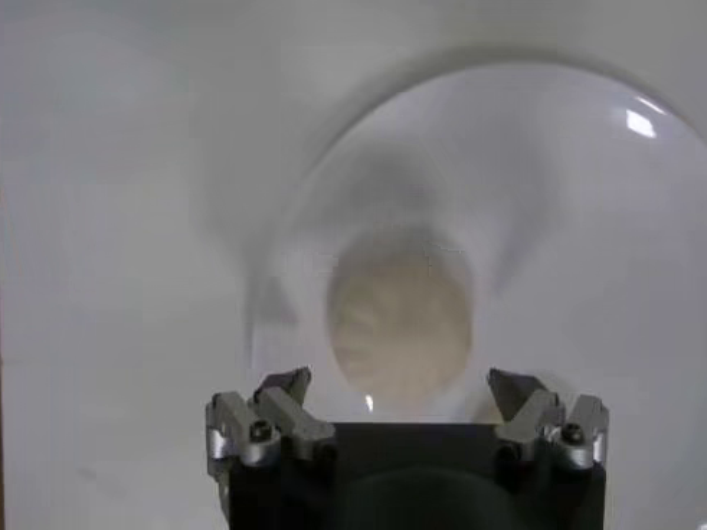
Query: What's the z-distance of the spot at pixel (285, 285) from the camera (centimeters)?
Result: 25.4
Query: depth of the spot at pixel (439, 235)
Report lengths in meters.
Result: 0.269
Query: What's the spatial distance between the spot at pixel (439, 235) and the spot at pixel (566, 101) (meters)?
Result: 0.102
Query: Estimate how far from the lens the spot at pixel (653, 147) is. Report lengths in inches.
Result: 10.2
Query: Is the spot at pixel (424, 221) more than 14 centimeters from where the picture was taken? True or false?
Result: true
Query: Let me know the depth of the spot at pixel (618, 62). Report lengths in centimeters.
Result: 28.7
